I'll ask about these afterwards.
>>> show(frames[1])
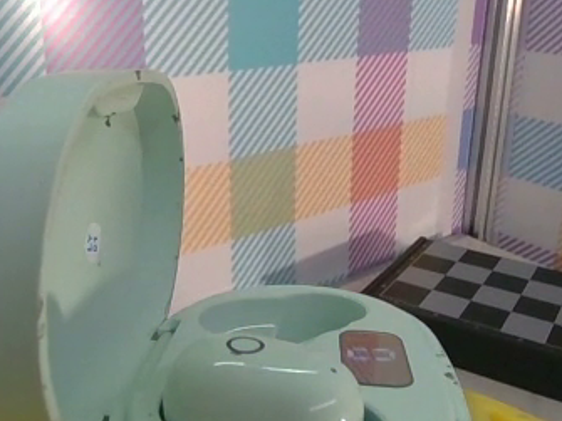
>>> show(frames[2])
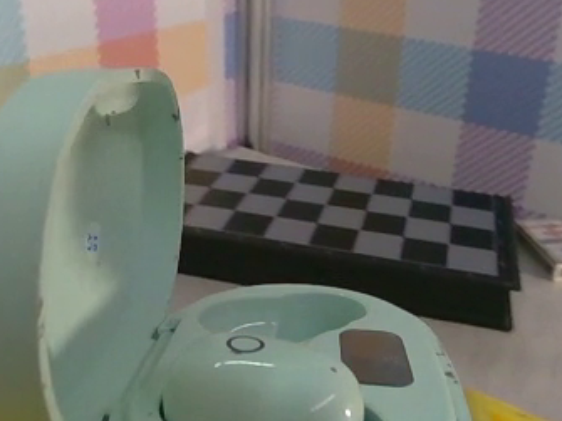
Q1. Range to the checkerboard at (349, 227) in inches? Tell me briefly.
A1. Roughly 23.8 in from the viewpoint.

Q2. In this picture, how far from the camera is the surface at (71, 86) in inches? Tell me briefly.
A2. Its depth is about 2.5 in.

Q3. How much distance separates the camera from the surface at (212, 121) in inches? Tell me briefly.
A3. Depth: 35.0 in.

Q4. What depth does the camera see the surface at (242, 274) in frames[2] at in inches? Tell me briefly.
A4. I'd estimate 23.1 in.

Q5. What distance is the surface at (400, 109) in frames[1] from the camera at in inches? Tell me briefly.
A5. The surface at (400, 109) in frames[1] sits about 31.9 in away.

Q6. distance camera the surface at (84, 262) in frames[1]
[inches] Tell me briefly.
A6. Somewhere near 3.3 in.

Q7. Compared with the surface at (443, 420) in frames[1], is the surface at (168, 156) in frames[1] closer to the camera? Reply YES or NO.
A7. NO.

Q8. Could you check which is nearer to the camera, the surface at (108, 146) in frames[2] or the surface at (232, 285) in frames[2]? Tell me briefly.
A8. The surface at (108, 146) in frames[2] is the nearer one.

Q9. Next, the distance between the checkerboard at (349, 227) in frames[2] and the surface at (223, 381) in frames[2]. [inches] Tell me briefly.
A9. 21.4 in or so.

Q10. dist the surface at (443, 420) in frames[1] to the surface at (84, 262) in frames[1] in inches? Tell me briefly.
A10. Just about 1.9 in.

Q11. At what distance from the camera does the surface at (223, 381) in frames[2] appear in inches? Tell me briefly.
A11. Estimated at 2.6 in.

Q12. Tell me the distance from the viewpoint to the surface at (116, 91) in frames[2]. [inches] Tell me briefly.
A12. Somewhere near 2.9 in.

